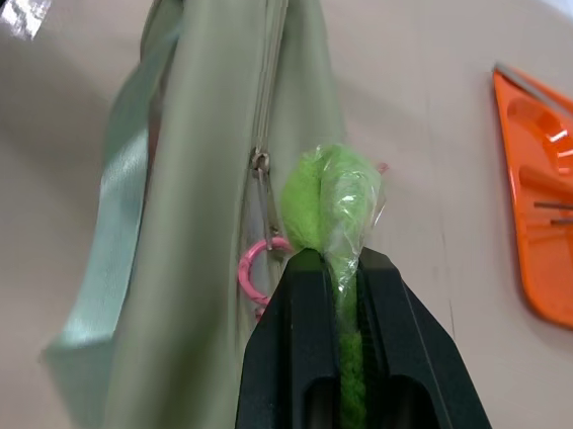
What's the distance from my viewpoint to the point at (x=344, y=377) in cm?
7.0
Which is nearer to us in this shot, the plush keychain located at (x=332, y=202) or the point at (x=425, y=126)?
plush keychain located at (x=332, y=202)
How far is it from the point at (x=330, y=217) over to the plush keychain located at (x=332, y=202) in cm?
0.4
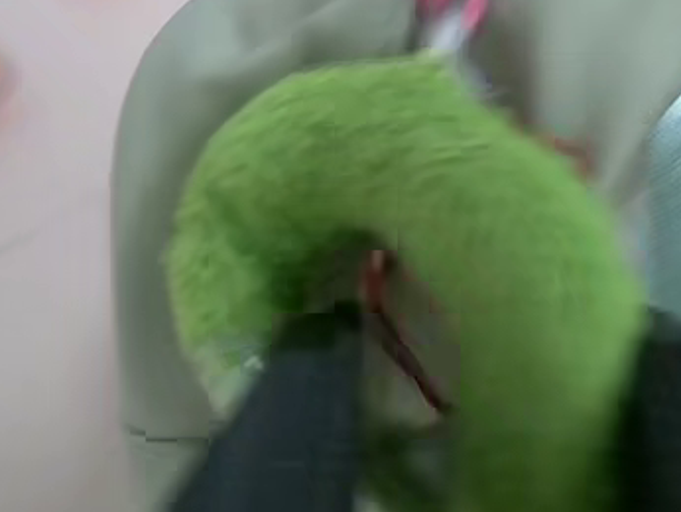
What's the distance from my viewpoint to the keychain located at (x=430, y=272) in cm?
8.3
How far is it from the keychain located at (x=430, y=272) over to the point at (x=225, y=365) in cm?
3.2
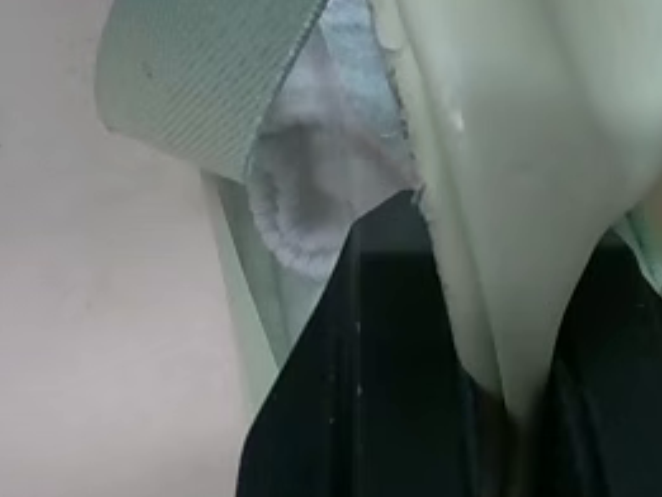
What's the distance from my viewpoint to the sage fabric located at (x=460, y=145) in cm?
6.2
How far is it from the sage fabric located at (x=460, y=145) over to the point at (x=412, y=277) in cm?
1.2
